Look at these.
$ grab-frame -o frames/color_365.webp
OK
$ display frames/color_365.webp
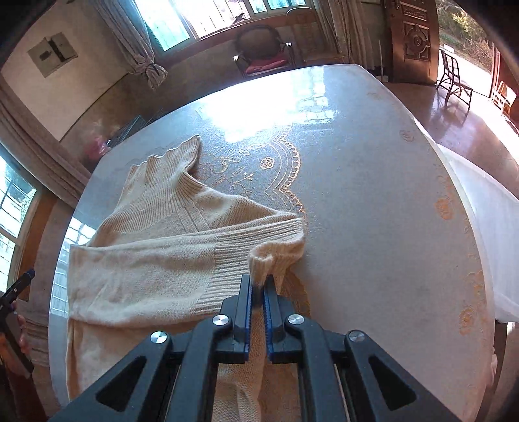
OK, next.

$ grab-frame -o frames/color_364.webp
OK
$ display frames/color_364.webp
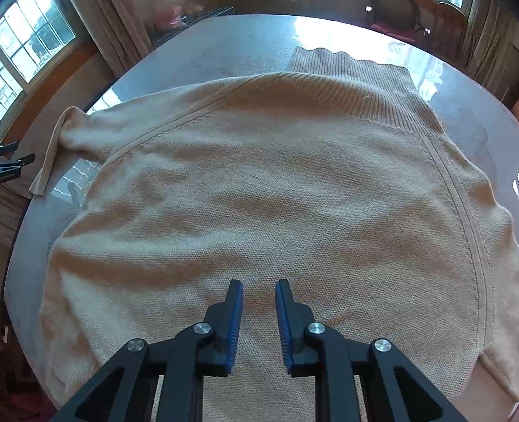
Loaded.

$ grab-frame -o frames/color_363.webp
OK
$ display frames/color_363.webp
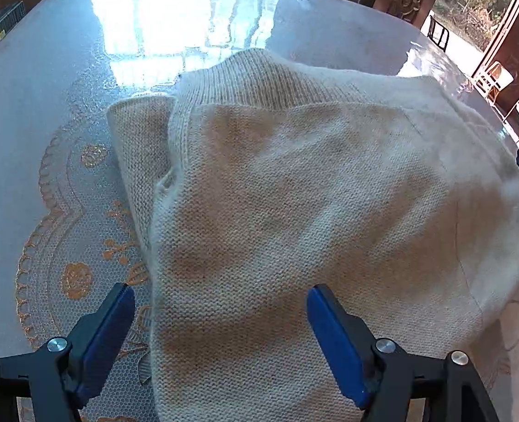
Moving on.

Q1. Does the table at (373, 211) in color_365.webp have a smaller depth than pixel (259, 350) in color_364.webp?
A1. No

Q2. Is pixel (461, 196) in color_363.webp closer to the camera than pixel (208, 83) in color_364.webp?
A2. Yes

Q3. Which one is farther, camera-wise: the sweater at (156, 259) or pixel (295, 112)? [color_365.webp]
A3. Pixel (295, 112)

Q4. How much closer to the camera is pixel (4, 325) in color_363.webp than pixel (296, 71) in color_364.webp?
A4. 12.6 cm

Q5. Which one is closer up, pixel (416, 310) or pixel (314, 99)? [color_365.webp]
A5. Pixel (416, 310)

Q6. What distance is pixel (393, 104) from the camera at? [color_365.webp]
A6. 22.4 cm

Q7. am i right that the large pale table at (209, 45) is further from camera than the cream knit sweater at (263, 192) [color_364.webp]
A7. Yes

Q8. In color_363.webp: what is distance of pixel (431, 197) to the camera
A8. 18.9 cm

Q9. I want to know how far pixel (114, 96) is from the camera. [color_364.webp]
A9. 35.3 cm

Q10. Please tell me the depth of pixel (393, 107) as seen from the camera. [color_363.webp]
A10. 24.9 cm

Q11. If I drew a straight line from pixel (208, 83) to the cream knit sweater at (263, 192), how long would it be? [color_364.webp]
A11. 19.0 cm

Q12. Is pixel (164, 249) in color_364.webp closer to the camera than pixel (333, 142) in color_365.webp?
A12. Yes

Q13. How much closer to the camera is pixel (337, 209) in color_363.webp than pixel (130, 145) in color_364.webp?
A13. 7.3 cm

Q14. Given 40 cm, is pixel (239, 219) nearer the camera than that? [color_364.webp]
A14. Yes

